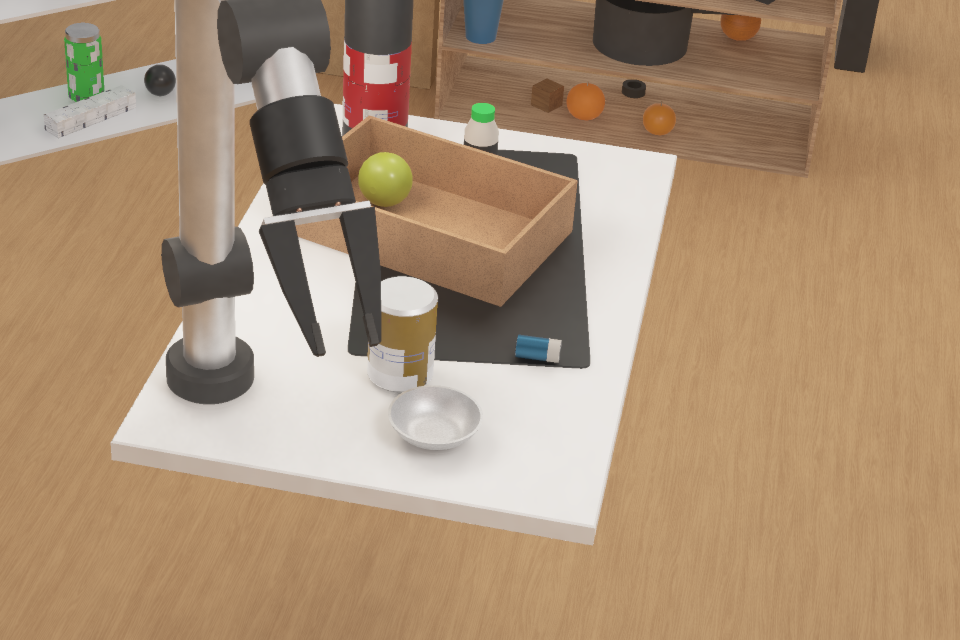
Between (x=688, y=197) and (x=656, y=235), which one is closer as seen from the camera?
(x=656, y=235)

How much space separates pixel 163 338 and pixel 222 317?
1181mm

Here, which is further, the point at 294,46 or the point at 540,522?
the point at 540,522

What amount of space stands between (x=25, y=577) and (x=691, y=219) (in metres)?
1.51

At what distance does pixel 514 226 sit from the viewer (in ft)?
7.61

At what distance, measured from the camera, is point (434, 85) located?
12.850 ft

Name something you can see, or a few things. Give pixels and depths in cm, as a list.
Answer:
- battery [538,348]: 207.5 cm
- can [404,335]: 197.7 cm

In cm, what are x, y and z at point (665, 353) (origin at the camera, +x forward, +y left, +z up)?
(316.0, -32.0, -5.8)

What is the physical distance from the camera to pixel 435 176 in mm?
2376

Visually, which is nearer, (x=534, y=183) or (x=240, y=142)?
(x=534, y=183)

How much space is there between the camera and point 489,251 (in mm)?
2142

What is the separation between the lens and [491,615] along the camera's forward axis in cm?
260.7

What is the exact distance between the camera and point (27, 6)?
3429 millimetres

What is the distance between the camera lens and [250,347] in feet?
6.66

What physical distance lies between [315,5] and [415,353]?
520 millimetres

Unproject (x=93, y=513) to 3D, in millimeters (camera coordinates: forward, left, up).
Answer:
(2731, 576, -288)

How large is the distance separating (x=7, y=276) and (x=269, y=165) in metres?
1.80

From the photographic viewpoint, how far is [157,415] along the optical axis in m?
1.97
